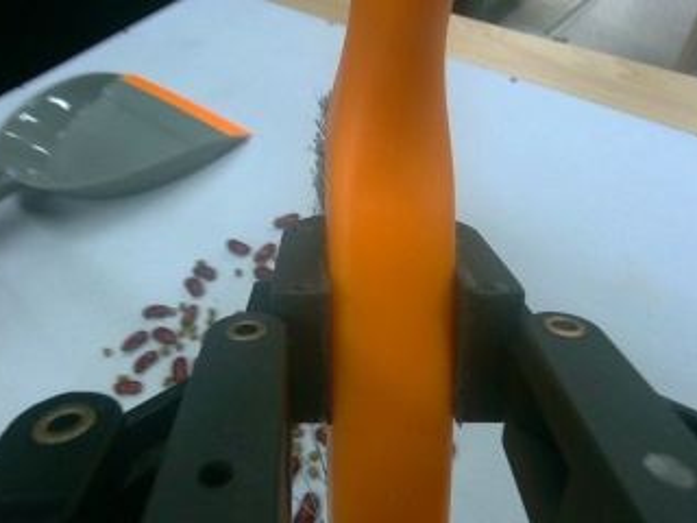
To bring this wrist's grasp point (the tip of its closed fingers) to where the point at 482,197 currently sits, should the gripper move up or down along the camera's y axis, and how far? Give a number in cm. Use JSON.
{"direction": "up", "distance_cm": 4.8}

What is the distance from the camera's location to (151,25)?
0.51m

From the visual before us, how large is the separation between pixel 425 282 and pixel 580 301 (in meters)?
0.21

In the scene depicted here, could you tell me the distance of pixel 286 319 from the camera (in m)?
0.08

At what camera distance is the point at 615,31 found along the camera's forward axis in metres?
1.64

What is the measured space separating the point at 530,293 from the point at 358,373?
0.20m

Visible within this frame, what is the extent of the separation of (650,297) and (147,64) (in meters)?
0.47

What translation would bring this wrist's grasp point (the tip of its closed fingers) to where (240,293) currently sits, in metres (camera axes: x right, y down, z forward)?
(-0.071, 0.012, 0.168)

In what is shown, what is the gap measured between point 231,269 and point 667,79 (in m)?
0.38

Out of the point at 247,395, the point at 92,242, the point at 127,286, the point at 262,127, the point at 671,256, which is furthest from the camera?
the point at 262,127

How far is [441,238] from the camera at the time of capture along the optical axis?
0.08 meters

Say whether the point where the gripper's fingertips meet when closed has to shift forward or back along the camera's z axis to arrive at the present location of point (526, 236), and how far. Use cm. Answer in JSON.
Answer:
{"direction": "forward", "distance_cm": 17.0}

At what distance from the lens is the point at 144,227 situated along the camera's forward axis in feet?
1.07

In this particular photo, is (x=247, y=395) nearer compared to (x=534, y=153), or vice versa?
(x=247, y=395)

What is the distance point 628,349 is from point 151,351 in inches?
9.80

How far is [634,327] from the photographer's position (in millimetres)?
240

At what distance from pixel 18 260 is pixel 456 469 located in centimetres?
31.0

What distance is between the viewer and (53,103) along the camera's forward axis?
15.79 inches

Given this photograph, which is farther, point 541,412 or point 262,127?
point 262,127

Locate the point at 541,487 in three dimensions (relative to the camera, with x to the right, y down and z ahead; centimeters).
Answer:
(2.8, 3.2, 6.8)

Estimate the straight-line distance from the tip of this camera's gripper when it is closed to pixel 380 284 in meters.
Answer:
0.04

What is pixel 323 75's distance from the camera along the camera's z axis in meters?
0.41

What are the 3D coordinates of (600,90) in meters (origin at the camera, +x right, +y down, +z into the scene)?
(0.204, -0.139, 0.385)

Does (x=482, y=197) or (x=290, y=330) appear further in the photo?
(x=482, y=197)

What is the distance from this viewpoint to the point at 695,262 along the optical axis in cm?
26.0

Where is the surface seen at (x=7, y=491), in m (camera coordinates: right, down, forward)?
(-0.036, 0.024, 0.049)

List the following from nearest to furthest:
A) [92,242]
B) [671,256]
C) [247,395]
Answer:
[247,395]
[671,256]
[92,242]
